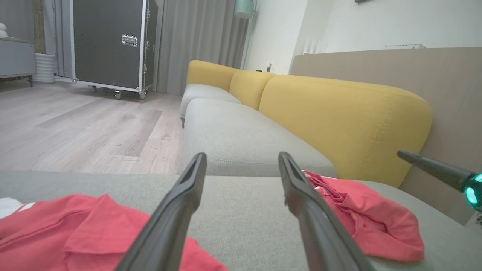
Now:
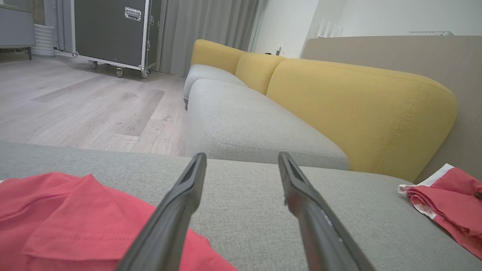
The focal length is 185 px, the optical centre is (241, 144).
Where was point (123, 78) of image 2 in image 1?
[121, 100]
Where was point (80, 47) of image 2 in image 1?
[80, 74]
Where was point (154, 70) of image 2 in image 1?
[152, 90]
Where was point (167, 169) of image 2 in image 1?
[164, 187]
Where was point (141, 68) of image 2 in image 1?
[139, 90]
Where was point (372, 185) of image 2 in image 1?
hidden
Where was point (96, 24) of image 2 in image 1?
[95, 51]
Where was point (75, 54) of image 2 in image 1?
[75, 80]
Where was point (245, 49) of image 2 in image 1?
[238, 66]
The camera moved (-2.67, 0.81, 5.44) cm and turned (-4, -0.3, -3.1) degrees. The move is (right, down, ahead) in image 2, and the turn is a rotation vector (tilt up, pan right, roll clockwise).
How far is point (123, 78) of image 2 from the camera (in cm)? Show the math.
Match in image 1: (121, 100)
Lens distortion: small
Corrected for the turn = (121, 100) rotated by (4, 0.3, 3.1) degrees = (123, 80)
Disparity in y = 80 - 78 = 2 px, too small to triangulate
Estimated depth ≈ 205.5 cm
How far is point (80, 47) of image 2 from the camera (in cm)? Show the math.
Match in image 1: (80, 74)
Lens distortion: too large to triangulate
Estimated depth ≈ 183.7 cm
